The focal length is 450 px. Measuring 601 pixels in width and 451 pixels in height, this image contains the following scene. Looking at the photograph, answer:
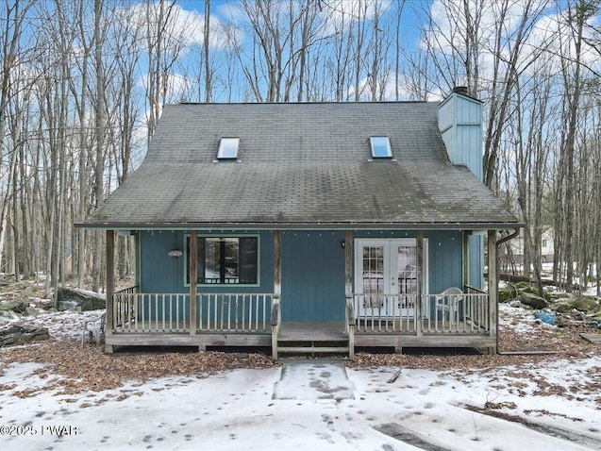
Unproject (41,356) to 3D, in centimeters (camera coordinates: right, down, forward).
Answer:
(-483, 243, 842)

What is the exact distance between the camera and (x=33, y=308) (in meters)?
13.3

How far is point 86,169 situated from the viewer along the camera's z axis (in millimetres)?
20380

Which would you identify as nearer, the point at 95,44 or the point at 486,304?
the point at 486,304

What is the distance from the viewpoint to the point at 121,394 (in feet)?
21.0

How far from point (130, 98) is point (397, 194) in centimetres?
1554

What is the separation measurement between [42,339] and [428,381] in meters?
8.05

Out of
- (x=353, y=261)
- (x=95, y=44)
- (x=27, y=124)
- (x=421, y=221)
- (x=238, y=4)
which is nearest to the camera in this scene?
(x=421, y=221)

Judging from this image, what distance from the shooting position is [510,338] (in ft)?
32.0

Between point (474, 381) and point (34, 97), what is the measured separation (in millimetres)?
20663

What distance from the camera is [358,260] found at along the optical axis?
9.89 metres

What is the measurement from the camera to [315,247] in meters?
9.92

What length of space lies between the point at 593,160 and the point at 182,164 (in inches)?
784

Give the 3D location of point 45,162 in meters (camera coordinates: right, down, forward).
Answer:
(-13.26, -3.26, 23.52)

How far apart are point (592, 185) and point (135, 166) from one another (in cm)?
2528

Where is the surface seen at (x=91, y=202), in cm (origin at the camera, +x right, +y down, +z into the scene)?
(-1095, -121, 2363)

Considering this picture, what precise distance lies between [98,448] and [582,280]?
2371 cm

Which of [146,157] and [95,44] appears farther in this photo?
[95,44]

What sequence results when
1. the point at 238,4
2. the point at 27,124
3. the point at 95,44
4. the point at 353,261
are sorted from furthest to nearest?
1. the point at 238,4
2. the point at 27,124
3. the point at 95,44
4. the point at 353,261

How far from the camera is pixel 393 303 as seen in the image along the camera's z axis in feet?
28.5

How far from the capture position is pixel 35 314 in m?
12.9

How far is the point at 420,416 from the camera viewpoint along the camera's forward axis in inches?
219

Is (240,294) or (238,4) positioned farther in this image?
(238,4)
